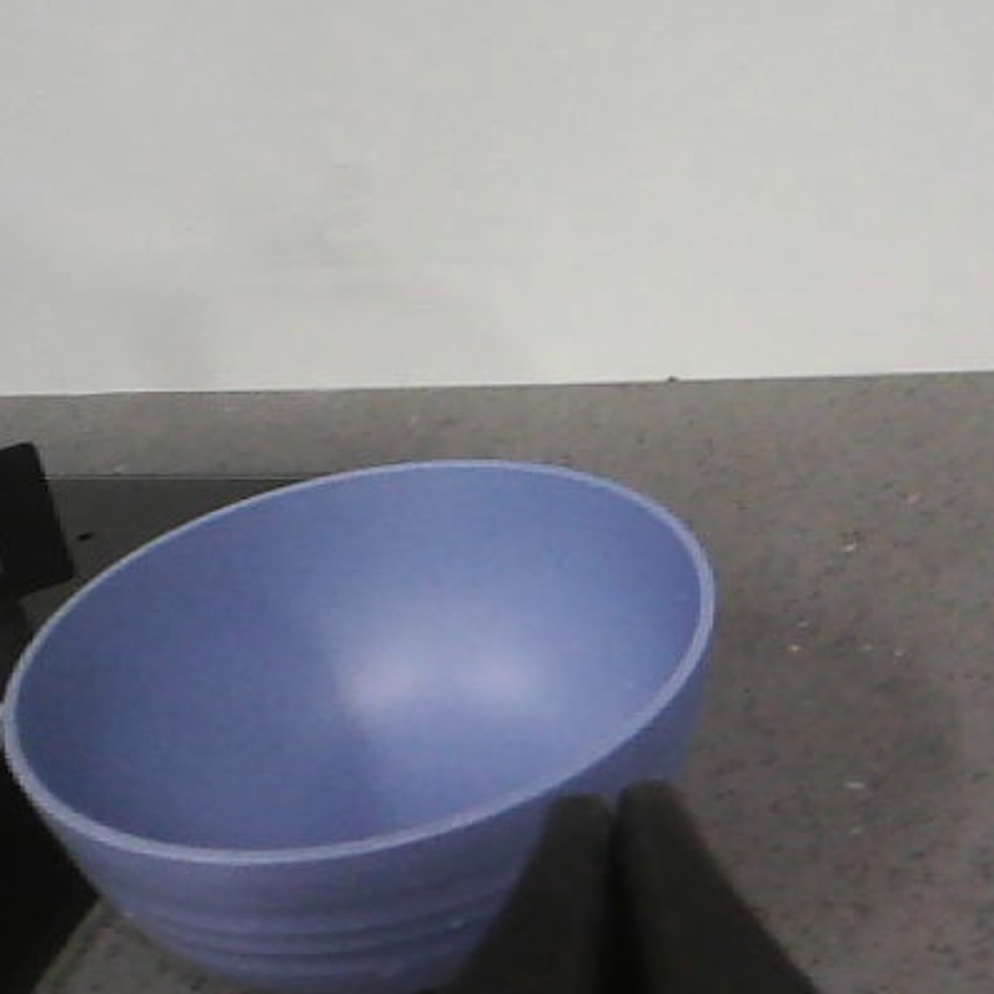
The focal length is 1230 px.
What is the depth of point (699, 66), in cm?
50.1
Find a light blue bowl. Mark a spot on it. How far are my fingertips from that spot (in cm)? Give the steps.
Where the fingertips would meet: pixel (629, 880), depth ≈ 11.7 cm
Light blue bowl: pixel (297, 734), depth ≈ 31.9 cm
Forward = object depth - fingertip depth = 31.9 - 11.7 = 20.2 cm
Right of the fingertips ≈ -8.5 cm
Down from the fingertips ≈ 1.7 cm
Straight-line distance = sqrt(forward^2 + right^2 + down^2) = sqrt(20.2^2 + (-8.5)^2 + 1.7^2) = 22.0 cm
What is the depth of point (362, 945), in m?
0.21
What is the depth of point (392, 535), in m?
0.33
